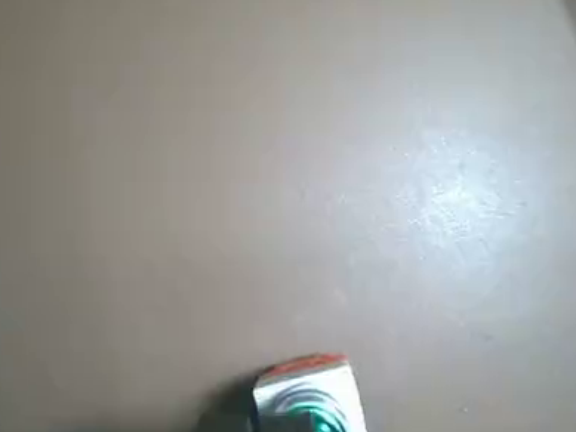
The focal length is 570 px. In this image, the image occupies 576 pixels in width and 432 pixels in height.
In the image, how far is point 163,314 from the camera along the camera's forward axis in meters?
0.253

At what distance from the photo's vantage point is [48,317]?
0.256 m

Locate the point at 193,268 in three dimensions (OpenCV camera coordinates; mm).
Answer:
(-42, 24, 253)

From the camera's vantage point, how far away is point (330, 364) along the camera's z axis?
0.219m

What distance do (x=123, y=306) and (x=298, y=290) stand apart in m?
0.079

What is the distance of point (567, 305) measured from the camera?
245 millimetres

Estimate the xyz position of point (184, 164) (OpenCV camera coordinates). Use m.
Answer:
(-0.045, -0.022, 0.255)

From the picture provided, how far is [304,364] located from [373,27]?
146mm

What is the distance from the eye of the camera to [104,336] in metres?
0.255

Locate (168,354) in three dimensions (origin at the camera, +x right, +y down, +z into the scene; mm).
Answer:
(-54, 62, 253)

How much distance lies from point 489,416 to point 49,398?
0.198 meters

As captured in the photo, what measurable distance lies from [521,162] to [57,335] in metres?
0.219

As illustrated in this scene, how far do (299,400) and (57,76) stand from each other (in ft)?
0.582

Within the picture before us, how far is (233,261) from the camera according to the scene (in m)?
0.252

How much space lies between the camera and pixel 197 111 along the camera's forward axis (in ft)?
0.836

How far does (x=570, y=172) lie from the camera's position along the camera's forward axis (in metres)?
0.246

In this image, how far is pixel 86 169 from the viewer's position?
257 mm

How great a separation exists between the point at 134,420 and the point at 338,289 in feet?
0.362
